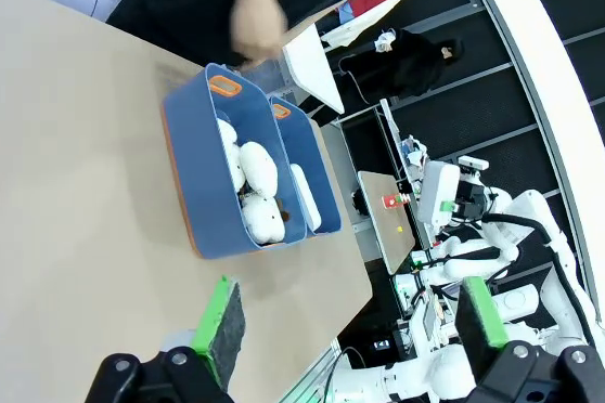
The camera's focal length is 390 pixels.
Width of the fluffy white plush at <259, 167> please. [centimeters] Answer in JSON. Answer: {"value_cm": 5.1}
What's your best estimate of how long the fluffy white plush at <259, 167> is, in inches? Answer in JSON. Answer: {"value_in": 3.7}
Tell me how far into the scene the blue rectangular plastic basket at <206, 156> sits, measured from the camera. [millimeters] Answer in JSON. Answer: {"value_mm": 499}
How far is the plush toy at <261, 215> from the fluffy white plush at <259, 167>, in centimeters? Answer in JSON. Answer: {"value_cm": 7.8}
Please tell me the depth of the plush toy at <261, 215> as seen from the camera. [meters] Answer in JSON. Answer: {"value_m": 0.623}
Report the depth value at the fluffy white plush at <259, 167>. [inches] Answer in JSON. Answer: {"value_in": 23.8}
